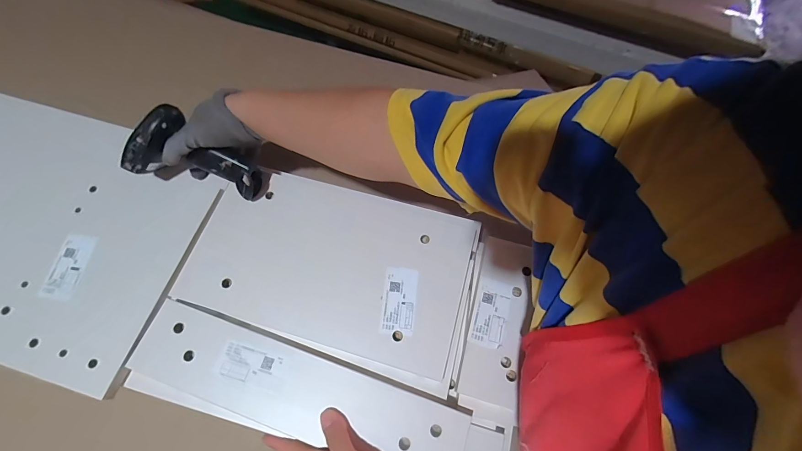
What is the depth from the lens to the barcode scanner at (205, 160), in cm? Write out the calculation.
Opposite edges: (124, 145), (268, 179)
Real size across the view ≈ 18.4 cm
Size in the image = sqrt((268 - 124)^2 + (179 - 145)^2) = 148 px
Focal length ≈ 340 px
Depth = focal length * real size / size in the image = 340 * 18.4 / 148 = 42.3 cm
